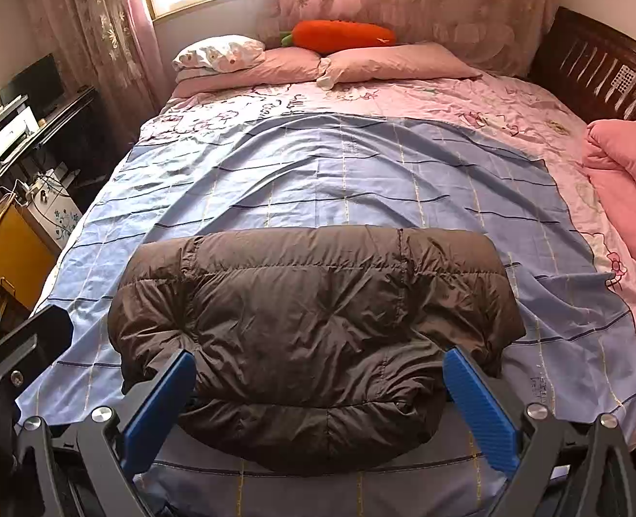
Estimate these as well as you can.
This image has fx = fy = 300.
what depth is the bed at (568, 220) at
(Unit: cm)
roughly 51.8 centimetres
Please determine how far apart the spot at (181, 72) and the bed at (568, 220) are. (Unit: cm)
roughly 156.5 centimetres
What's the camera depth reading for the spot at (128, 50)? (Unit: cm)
roughly 107.2 centimetres
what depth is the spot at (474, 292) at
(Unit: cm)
roughly 32.9 centimetres
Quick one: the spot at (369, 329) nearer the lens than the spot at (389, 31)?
yes
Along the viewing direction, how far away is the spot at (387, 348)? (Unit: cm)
roughly 30.8 centimetres
